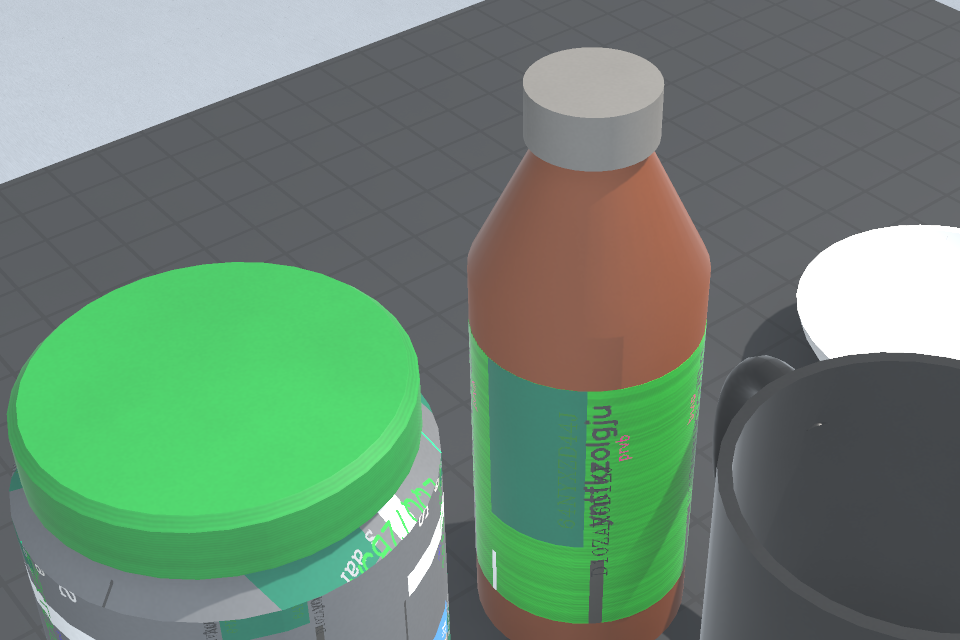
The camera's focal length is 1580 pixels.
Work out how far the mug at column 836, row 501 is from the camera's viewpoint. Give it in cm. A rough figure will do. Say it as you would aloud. Thirty-seven centimetres.
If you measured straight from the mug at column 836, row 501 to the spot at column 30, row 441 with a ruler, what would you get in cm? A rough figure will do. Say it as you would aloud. Nineteen centimetres.
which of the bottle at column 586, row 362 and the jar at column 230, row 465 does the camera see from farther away The bottle.
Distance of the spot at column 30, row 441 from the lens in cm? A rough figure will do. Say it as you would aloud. Twenty-seven centimetres.
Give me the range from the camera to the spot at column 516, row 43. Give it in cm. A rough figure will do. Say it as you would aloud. Sixty-seven centimetres.
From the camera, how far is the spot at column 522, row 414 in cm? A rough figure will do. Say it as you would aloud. Thirty-six centimetres.
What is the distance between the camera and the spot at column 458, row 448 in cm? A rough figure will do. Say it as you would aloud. Forty-seven centimetres.
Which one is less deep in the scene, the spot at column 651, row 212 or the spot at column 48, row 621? The spot at column 48, row 621.
